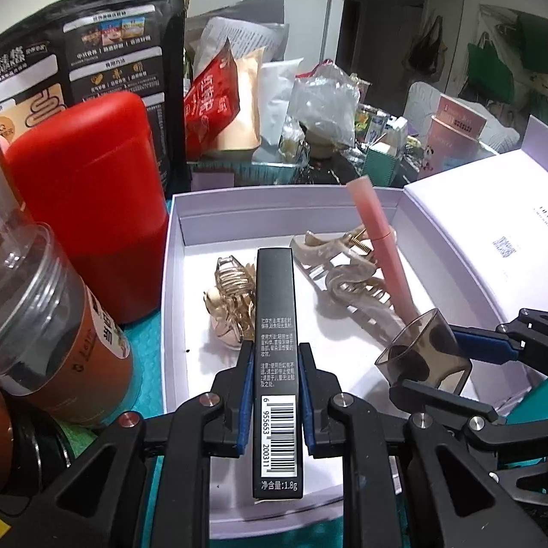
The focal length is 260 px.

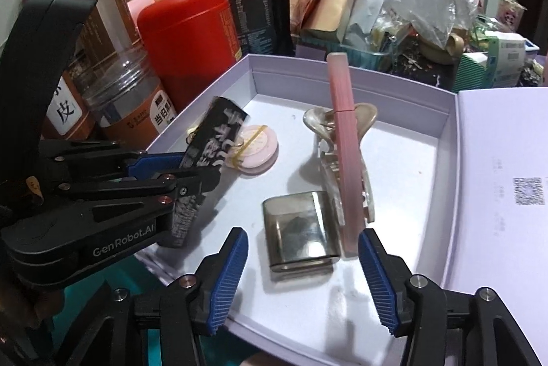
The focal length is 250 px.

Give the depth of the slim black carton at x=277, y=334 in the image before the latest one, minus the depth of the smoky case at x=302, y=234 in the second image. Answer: -3.4cm.
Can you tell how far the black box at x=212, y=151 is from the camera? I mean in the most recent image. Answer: Roughly 16.5cm.
